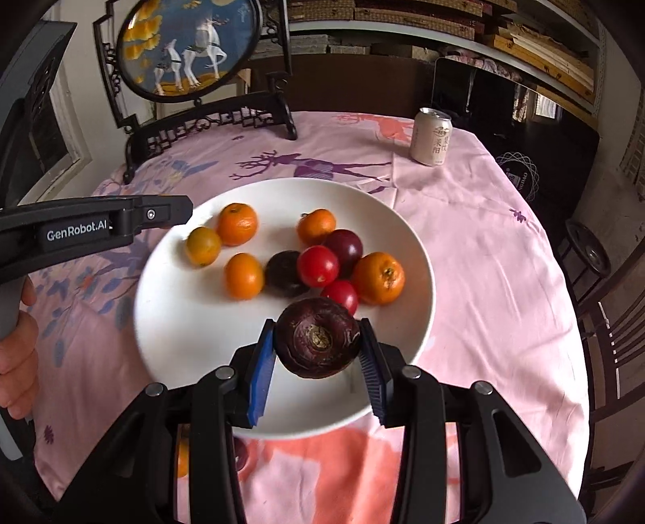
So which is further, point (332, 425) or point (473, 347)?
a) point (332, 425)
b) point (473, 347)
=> b
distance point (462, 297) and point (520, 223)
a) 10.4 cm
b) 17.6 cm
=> b
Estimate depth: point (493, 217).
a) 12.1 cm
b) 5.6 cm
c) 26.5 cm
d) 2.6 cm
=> c
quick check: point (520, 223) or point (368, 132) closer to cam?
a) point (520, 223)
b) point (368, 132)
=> a
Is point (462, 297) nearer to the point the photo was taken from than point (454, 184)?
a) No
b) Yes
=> b
